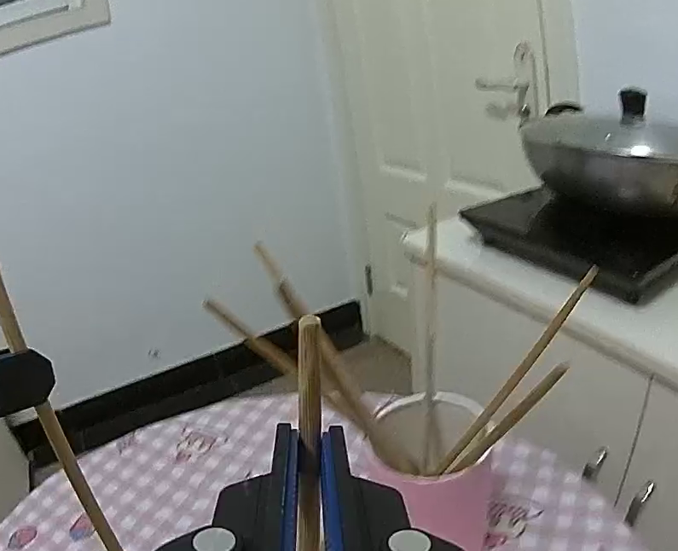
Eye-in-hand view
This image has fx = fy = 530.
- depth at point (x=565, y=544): 0.321 meters
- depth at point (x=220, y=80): 1.557 meters
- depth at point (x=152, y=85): 1.463 meters
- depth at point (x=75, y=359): 1.588 meters
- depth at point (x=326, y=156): 1.802 meters
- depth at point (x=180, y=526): 0.386 meters
